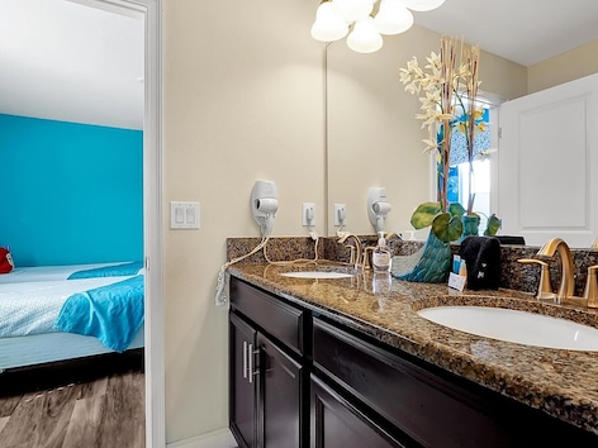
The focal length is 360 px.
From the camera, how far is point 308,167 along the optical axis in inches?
73.4

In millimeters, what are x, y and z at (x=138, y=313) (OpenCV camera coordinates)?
(-1134, 647, 2707)

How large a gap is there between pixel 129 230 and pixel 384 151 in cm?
416

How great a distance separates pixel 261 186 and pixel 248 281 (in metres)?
0.54

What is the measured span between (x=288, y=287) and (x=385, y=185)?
0.81 m

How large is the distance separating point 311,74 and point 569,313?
1.60m

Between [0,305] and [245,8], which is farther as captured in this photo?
[0,305]

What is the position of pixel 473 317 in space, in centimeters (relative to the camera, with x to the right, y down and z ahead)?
(42, 22, 82)

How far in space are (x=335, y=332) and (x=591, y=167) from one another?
733 millimetres

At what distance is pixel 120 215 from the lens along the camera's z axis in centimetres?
489

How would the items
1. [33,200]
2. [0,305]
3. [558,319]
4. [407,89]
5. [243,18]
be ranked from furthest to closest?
[33,200], [0,305], [243,18], [407,89], [558,319]

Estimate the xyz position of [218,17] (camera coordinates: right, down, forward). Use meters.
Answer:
(-0.35, -0.92, 1.71)

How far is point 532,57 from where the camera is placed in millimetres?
969

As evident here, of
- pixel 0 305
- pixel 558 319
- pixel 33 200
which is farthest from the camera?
pixel 33 200

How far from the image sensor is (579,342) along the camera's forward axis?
65 cm

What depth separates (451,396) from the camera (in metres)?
0.48

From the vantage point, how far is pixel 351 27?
6.03 feet

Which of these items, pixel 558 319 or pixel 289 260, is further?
pixel 289 260

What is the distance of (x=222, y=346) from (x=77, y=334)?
1450mm

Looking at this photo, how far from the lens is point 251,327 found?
135cm

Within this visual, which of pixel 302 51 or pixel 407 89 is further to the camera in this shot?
pixel 302 51

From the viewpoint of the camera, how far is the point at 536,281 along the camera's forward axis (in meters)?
0.92

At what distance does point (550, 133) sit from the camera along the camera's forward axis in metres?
0.93
